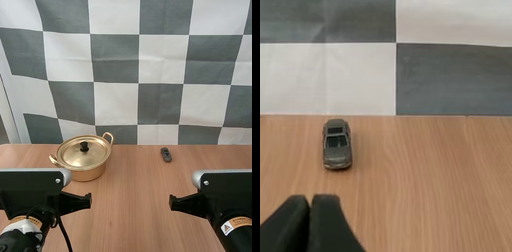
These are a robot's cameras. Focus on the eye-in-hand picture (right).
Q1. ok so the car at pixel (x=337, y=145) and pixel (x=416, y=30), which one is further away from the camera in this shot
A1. pixel (x=416, y=30)

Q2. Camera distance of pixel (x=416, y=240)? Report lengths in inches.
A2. ~12.3 inches

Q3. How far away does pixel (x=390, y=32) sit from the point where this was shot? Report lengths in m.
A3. ~0.441 meters

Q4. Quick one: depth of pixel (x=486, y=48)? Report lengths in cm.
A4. ~44.1 centimeters

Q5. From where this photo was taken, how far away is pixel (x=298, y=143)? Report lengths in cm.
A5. ~41.5 centimeters

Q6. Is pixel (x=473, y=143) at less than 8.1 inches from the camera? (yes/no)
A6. no

